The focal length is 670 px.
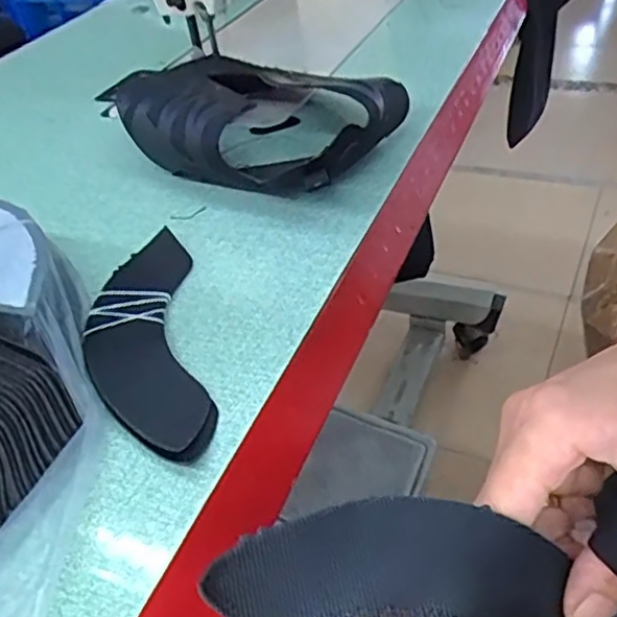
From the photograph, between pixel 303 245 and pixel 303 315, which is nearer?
pixel 303 315

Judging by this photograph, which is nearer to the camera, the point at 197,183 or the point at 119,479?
the point at 119,479

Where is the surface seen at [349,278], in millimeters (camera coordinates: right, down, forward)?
(24, -18, 392)

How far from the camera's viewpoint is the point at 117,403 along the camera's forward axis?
30.7cm

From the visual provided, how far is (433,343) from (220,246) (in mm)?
951

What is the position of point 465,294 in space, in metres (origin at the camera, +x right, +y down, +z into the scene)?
(0.303, -0.026, 1.300)

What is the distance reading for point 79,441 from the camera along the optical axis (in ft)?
0.967

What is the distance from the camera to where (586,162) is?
6.788 feet

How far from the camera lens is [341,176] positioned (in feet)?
1.513

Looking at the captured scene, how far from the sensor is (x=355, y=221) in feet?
1.384

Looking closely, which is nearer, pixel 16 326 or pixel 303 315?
pixel 16 326

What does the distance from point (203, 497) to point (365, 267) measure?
0.185 m

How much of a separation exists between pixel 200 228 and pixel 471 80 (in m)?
0.315

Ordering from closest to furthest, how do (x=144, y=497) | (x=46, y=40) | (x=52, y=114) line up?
(x=144, y=497), (x=52, y=114), (x=46, y=40)

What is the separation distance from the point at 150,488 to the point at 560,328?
4.124 feet

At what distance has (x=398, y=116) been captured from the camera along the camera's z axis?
19.13 inches

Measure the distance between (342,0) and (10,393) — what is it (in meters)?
0.686

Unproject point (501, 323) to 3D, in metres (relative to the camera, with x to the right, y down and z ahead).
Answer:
(0.396, 0.030, 1.376)

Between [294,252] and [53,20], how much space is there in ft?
6.909

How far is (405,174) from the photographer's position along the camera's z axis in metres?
0.466

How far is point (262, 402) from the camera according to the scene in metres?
0.315

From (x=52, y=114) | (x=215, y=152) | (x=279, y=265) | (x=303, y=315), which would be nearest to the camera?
(x=303, y=315)

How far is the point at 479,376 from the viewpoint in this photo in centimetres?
133.5
